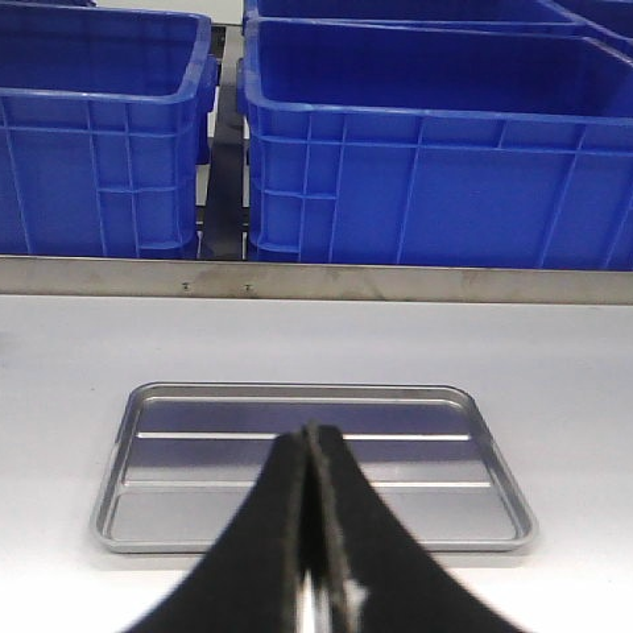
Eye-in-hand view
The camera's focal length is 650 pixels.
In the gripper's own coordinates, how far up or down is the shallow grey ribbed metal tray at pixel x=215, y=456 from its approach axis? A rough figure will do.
158 millimeters down

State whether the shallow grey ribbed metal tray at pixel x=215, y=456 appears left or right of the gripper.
left

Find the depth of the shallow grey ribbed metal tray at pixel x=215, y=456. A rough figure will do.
around 398 millimeters

